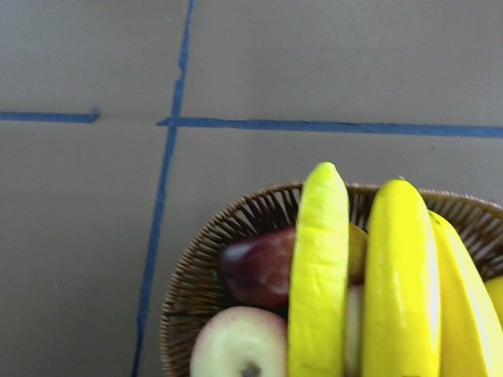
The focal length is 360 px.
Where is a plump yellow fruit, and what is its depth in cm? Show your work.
Position in the image: (318, 278)
Opposite edges: (292, 268), (348, 271)
Apparent span = sqrt((348 - 292)^2 + (271 - 268)^2) = 56 px
Real span: about 3.4 cm
Depth = focal length * real span / apparent span = 360 * 3.4 / 56 = 21.9 cm
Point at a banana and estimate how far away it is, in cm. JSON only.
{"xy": [401, 347], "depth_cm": 19.0}
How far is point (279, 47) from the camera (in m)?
0.361
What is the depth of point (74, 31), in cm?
40.9
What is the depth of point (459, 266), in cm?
21.7
